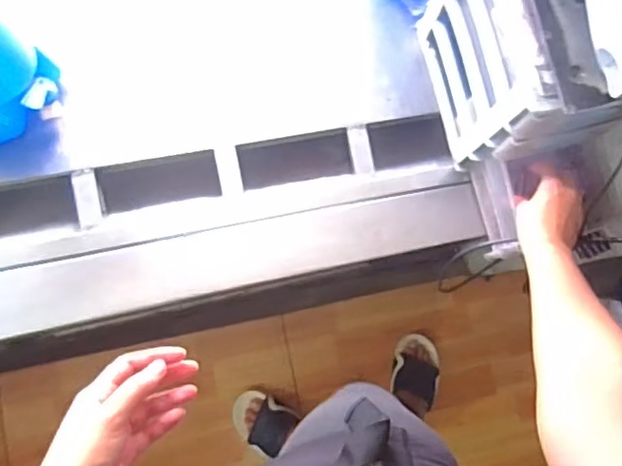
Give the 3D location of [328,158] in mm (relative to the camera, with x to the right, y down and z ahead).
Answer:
(28, -103, 807)

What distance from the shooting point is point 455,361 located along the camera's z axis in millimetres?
1382

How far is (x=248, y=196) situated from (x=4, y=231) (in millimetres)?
297

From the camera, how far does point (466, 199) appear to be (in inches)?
30.32

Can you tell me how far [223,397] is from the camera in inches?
51.67

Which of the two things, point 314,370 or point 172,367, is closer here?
point 172,367

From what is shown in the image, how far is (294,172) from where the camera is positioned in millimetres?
798

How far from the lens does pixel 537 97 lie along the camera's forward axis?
0.529m

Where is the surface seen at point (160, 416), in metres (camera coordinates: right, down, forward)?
(-0.116, 0.146, 0.486)

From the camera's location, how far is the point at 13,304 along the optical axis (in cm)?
75.8

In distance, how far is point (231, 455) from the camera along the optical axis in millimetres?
1275

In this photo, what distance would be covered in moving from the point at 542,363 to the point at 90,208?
57.1 cm

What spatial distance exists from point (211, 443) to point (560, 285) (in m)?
0.973

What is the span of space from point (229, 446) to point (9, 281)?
686 mm

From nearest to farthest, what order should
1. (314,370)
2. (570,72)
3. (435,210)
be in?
(570,72)
(435,210)
(314,370)

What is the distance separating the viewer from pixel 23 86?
26.37 inches

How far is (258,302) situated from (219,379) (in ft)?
0.608

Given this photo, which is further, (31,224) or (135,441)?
(31,224)

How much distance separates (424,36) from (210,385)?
0.886 metres

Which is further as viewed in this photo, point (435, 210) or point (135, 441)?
point (435, 210)

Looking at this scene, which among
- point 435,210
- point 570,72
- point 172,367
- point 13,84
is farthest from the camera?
point 435,210

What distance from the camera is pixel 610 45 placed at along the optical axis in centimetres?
49.6

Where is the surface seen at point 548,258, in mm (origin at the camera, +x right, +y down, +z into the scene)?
(244, 26, 563)
